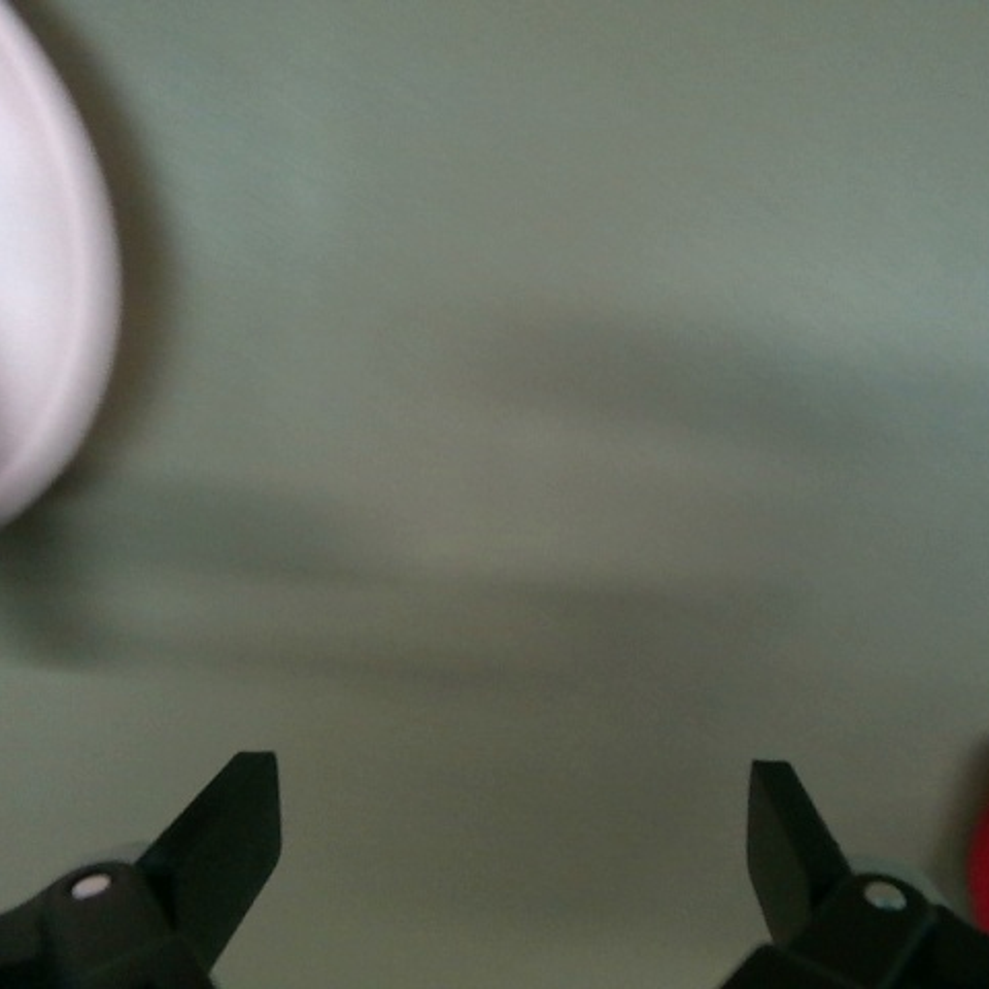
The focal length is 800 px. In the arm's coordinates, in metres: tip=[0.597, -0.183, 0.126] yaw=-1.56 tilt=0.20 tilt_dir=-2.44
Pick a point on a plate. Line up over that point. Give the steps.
Plate: at (7, 221)
Going straight down, the gripper lands at: (488, 588)
Offset right in the picture ~ -0.135 m
Offset up in the picture ~ 0.127 m
Picture right, in the arm's axes = (cos(yaw), sin(yaw)) = (cos(-1.56), sin(-1.56)) = (0.011, -1.000)
Picture up, in the arm's axes = (-sin(yaw), cos(yaw)) = (1.000, 0.011)
Move = offset right * picture right + offset up * picture up = -0.135 * (0.011, -1.000) + 0.127 * (1.000, 0.011) = (0.126, 0.136) m
Goal = tip + move = (0.597, -0.183) + (0.126, 0.136) = (0.723, -0.047) m
Distance to move = sqrt(0.126**2 + 0.136**2) = 0.185 m
Lined up before moving (within 0.02 m)? 0.185 >= 0.02, so no
